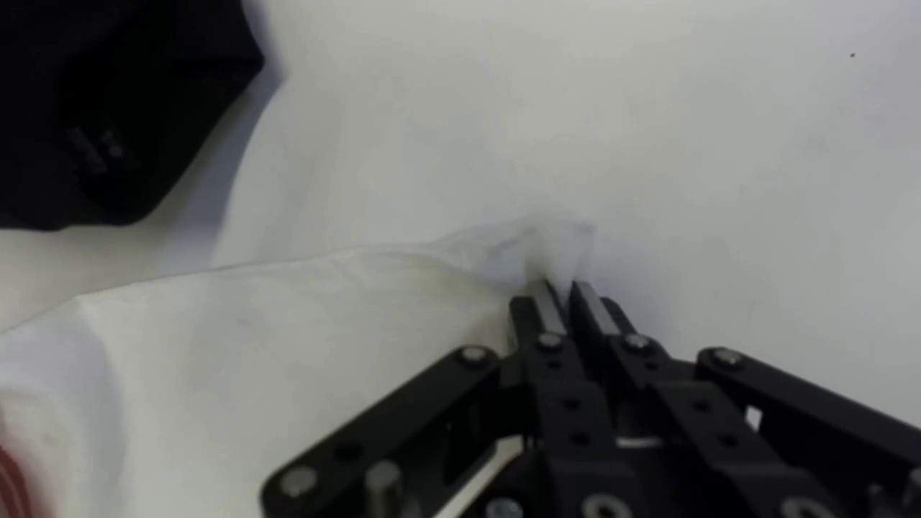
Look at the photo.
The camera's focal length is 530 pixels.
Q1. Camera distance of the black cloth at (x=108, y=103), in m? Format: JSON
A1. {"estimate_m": 0.167}

